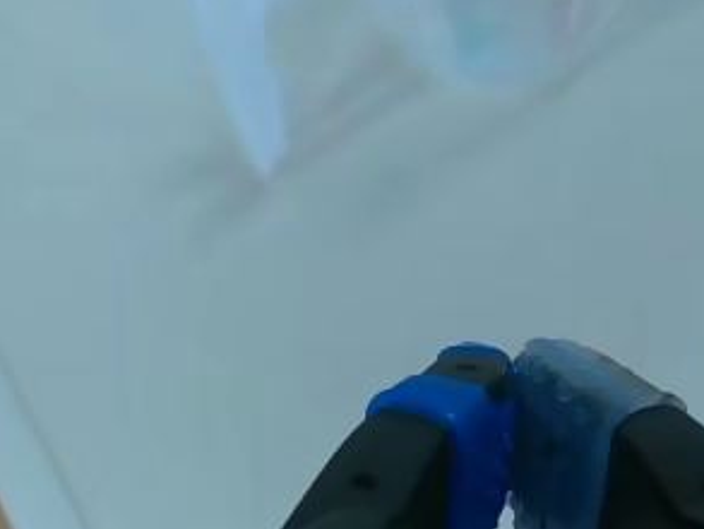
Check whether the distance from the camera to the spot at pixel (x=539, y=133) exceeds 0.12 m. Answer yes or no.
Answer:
yes
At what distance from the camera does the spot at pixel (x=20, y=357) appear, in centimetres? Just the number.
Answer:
29.9
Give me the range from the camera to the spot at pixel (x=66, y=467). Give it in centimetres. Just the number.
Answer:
28.2
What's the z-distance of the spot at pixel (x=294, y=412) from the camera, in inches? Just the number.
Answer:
10.7
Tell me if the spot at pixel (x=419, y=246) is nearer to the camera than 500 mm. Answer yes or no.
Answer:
yes
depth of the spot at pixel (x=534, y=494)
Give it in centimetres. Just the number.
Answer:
12.1
